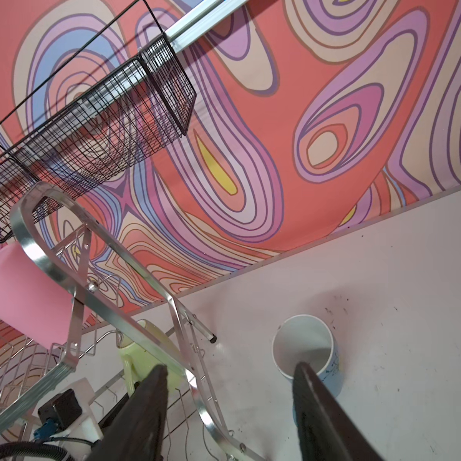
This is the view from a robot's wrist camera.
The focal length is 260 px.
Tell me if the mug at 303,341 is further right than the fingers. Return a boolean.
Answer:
true
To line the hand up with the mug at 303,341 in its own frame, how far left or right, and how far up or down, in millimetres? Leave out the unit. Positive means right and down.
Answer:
118, 222
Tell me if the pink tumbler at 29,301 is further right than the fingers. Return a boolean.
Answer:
false
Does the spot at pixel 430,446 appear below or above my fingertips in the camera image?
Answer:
below
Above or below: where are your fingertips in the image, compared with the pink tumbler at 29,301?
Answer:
below
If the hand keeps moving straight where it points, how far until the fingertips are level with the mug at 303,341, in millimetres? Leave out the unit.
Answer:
207
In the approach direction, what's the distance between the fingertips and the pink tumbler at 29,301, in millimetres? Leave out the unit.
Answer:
145
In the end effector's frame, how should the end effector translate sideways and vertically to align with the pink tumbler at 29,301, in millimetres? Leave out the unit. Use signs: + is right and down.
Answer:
-198, 93
